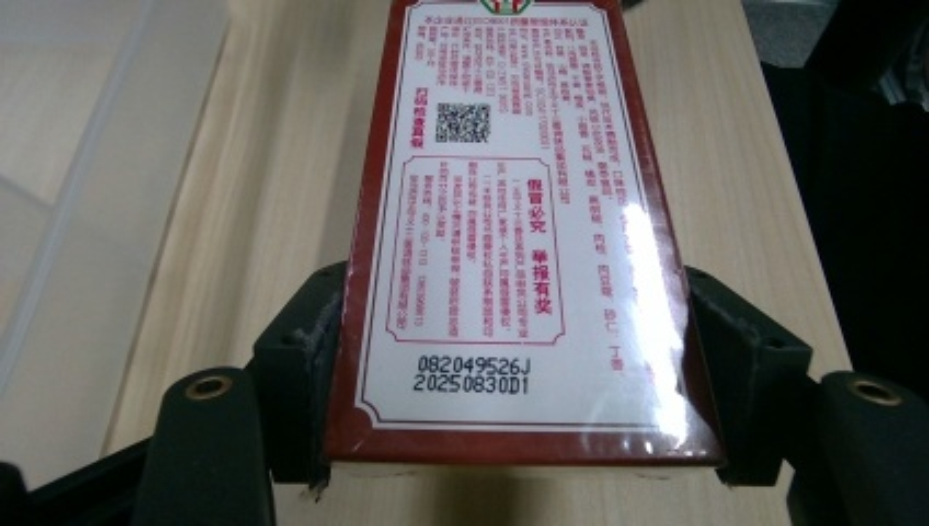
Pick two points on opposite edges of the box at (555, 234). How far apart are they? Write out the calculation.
Physical size ≈ 5.5 cm
Opposite edges: (356, 234), (671, 234)
Size in pixels = 671 − 356 = 315 px
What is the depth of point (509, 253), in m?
0.08
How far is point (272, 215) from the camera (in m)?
0.17
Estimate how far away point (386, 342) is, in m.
0.07
